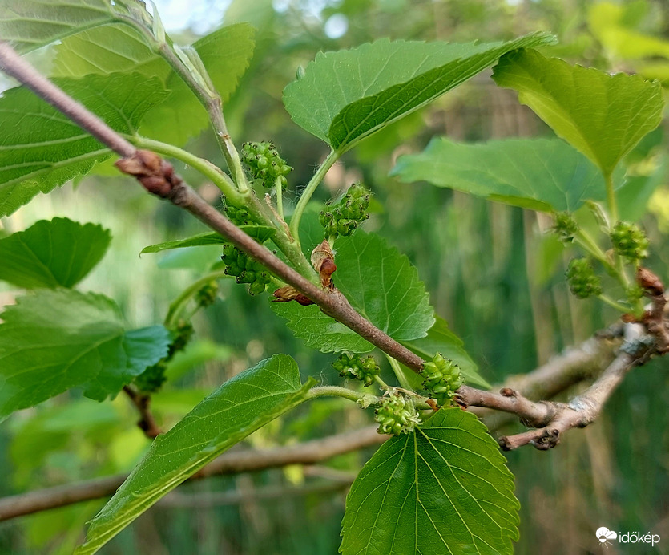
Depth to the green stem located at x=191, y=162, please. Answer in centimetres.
19.5
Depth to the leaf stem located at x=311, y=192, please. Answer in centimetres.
20.2
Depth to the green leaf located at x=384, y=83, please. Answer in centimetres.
22.1
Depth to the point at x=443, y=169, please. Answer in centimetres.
28.4
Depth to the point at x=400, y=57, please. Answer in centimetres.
22.4
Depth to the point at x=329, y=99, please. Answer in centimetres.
22.6
